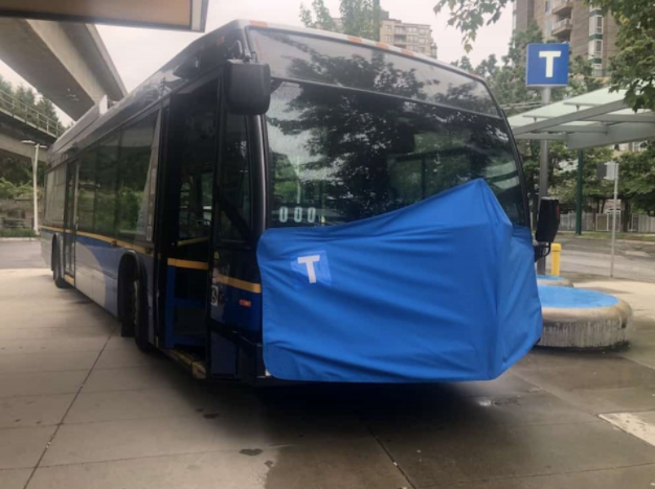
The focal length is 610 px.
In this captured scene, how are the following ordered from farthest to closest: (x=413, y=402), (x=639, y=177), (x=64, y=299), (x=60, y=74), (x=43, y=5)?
(x=639, y=177) > (x=60, y=74) > (x=64, y=299) > (x=43, y=5) > (x=413, y=402)

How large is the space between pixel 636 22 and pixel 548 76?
5.40 meters

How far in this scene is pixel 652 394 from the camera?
594cm

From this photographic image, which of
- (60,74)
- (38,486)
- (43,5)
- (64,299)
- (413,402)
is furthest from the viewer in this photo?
(60,74)

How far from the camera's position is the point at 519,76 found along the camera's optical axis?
136 feet

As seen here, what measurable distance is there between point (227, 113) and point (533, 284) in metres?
2.91

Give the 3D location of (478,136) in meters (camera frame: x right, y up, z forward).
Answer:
(1.32, 0.95, 5.36)

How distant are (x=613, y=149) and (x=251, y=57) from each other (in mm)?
45116

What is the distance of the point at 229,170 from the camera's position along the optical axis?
15.3 feet

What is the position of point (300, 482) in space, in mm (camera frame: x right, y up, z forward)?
(-171, -1521, 3926)

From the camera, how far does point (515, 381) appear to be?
6.34 metres

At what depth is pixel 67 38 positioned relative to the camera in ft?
63.9

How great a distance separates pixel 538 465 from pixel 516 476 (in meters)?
0.28

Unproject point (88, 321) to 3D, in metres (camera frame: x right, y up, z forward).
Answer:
(-3.74, -1.20, 9.60)

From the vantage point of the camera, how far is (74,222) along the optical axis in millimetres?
10773

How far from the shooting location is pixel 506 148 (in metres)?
5.53

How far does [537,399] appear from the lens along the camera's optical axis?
574 centimetres

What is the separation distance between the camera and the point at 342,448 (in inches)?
177

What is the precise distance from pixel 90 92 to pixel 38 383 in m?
20.9

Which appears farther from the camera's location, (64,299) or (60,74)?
(60,74)

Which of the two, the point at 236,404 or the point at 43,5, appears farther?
the point at 43,5

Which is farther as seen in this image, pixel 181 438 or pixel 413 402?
pixel 413 402

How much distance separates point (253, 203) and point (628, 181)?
3979cm
